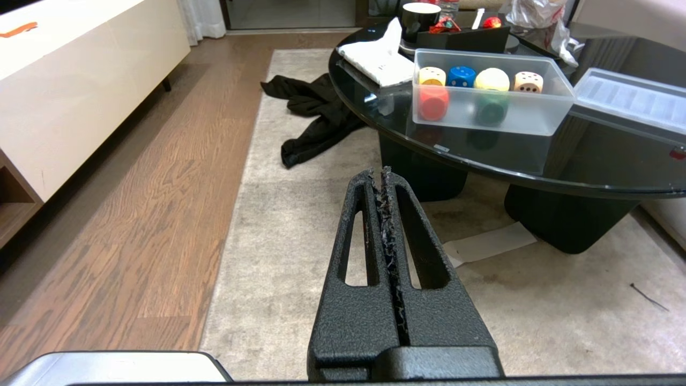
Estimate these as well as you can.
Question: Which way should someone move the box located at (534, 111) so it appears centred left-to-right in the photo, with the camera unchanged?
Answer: left

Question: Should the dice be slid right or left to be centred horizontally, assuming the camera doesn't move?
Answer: left

